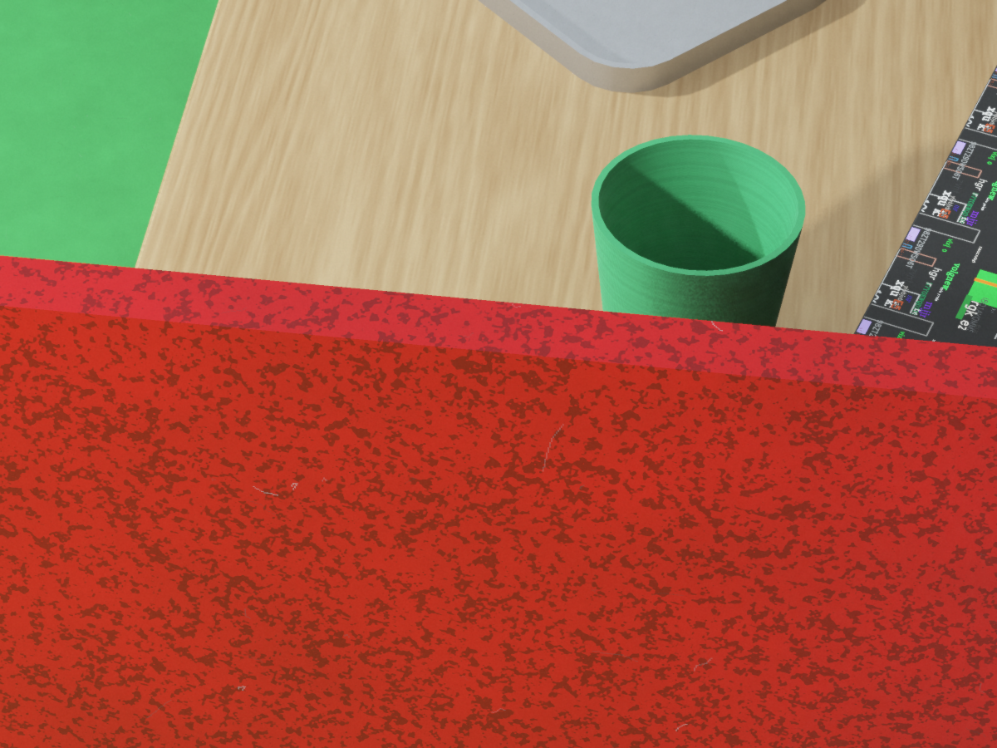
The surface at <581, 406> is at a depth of 81 centimeters.
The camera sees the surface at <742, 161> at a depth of 125 centimeters.
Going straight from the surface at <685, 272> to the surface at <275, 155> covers 29 centimeters.
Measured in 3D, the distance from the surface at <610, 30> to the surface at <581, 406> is 70 centimeters.
